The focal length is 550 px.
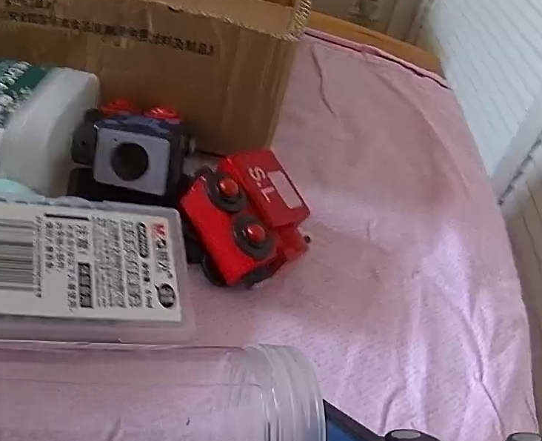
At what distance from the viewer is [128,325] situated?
0.19 meters

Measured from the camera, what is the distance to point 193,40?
0.804 feet

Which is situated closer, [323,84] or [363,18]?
[323,84]

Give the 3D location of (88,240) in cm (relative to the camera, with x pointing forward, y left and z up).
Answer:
(19.7, 6.8, -0.7)

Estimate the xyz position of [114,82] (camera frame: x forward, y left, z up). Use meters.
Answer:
(0.261, 0.075, 0.070)

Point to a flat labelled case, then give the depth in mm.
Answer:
(75, 261), 190 mm

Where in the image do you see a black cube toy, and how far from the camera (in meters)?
(134, 150), 0.227 meters

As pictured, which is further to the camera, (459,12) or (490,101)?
(459,12)

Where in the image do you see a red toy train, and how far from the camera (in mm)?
(249, 216), 221 mm

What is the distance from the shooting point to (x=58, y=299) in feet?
0.59

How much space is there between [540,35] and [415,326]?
25.72 inches

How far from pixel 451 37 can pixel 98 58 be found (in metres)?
1.00

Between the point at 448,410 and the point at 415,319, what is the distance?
4.8 centimetres

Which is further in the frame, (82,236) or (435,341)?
(435,341)

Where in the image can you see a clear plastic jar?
(134,417)

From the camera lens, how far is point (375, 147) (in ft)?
1.14

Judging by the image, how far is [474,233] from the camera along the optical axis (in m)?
0.31

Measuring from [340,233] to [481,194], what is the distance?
124mm

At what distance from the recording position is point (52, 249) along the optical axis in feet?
0.62

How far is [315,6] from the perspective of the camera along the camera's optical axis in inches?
53.65

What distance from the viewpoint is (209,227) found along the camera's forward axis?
0.732 ft
